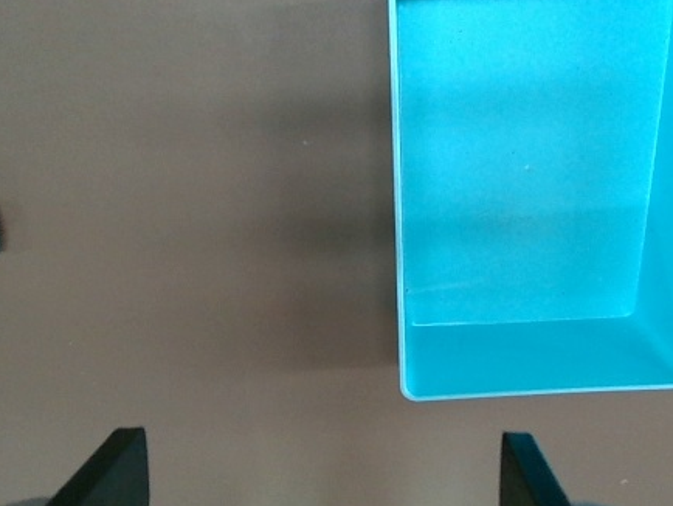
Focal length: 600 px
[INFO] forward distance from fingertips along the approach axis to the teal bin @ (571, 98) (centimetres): 34.8
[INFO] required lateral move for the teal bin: right
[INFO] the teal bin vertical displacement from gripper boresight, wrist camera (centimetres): up by 12.8
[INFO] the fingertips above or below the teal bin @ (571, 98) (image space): below
